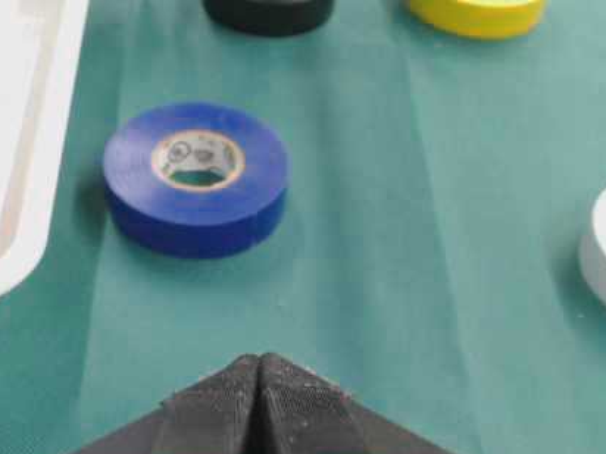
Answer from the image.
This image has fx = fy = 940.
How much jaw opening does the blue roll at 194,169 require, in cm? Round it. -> about 7 centimetres
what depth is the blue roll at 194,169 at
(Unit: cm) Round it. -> about 40 centimetres
